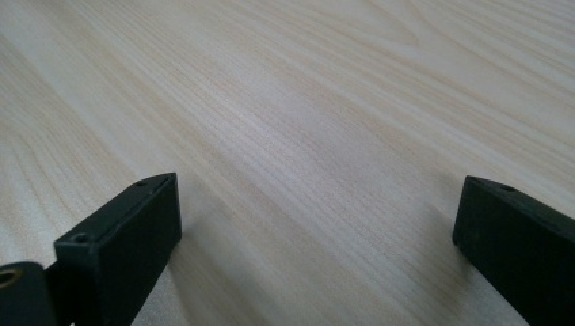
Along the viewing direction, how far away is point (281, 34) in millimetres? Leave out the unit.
144
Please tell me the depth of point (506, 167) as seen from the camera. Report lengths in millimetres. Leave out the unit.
111
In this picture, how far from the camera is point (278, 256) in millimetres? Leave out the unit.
96
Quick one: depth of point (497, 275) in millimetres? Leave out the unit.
70
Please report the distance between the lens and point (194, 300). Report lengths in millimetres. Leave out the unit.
90
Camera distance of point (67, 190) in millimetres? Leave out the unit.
107
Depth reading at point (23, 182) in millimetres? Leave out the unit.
108
